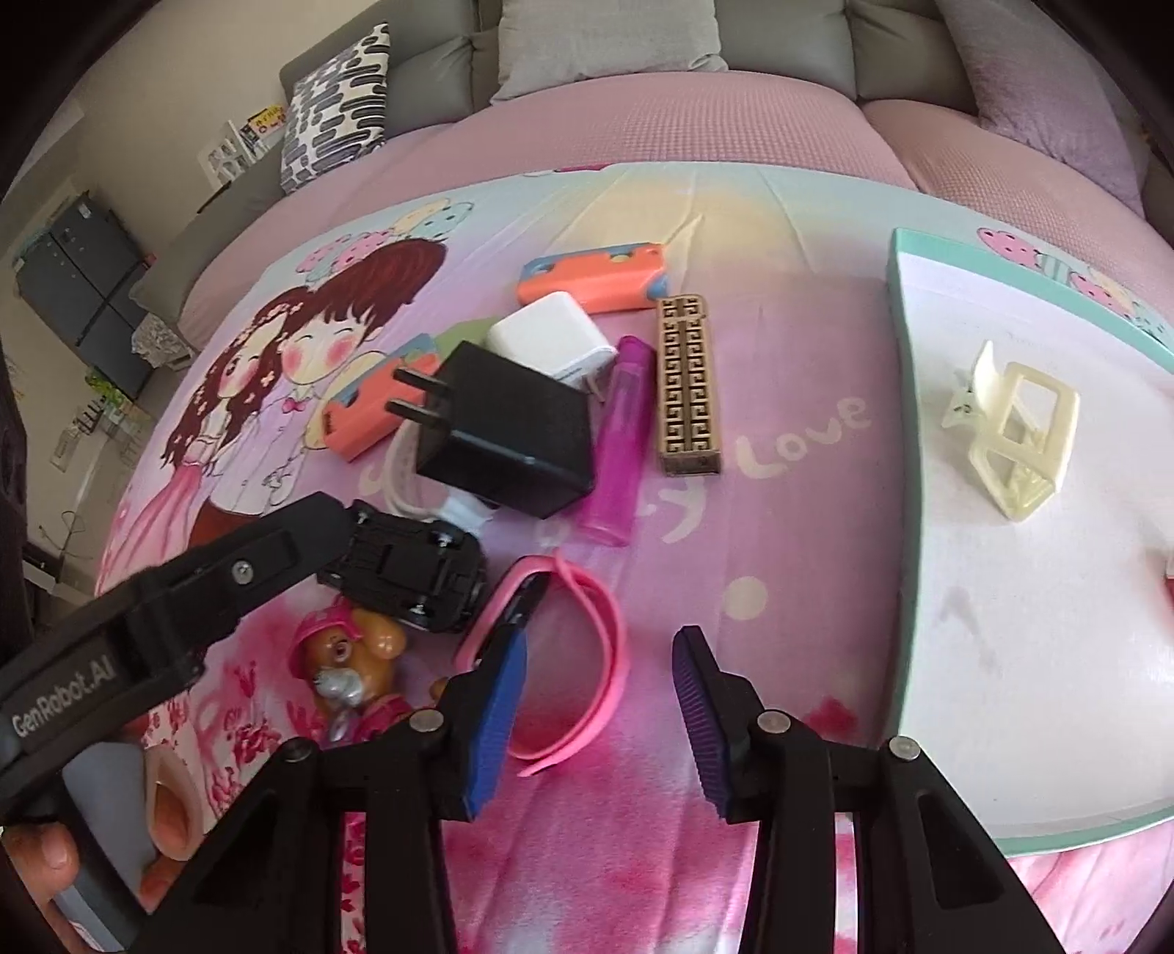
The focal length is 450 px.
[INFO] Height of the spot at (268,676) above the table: 0.000 m
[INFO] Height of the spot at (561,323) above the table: 0.019 m
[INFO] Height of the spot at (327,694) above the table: 0.028 m
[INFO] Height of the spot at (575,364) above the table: 0.015 m
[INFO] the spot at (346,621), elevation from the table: 0.025 m
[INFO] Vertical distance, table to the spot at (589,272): 0.017 m
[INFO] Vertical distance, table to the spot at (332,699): 0.027 m
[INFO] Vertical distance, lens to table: 0.134 m
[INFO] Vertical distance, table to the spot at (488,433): 0.043 m
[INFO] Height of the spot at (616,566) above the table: 0.000 m
